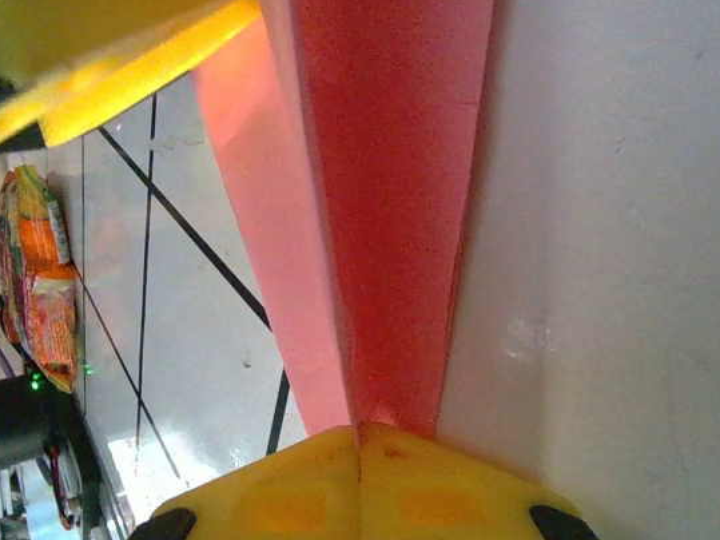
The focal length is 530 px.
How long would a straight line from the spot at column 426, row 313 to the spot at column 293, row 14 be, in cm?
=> 5 centimetres
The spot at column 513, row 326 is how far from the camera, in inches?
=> 3 inches
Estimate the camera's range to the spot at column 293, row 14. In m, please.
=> 0.08 metres
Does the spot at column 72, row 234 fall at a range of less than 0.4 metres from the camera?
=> Yes
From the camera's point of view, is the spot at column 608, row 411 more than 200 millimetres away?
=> No
